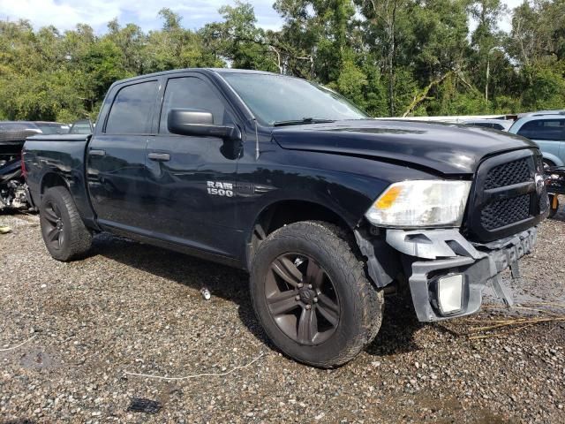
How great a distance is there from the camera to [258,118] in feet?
10.8

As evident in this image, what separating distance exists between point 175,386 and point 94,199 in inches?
96.7

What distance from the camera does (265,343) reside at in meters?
3.33

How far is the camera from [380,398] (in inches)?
104

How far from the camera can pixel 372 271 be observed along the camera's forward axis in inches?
102

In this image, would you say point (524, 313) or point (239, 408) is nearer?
point (239, 408)

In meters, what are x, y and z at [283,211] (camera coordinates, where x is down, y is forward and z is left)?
(0.00, 3.25, -0.01)

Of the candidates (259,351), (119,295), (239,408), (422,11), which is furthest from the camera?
(422,11)

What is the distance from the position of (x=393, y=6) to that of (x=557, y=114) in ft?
91.2

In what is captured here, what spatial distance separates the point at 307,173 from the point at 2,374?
226 centimetres

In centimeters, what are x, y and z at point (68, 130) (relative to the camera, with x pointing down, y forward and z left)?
(-186, 1109, 488)

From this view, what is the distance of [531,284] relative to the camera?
4.34 m

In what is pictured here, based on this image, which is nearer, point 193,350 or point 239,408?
point 239,408

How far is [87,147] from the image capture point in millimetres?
4691

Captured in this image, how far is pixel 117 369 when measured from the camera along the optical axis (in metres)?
3.05

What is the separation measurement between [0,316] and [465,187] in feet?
12.1

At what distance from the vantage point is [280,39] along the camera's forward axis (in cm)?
3494

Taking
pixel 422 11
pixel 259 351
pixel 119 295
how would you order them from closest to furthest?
pixel 259 351, pixel 119 295, pixel 422 11

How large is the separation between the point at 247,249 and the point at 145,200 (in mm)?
1169

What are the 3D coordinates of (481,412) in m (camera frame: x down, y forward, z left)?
(1.03, 2.50, -1.02)

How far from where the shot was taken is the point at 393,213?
2482 millimetres

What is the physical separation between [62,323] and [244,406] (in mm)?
1910
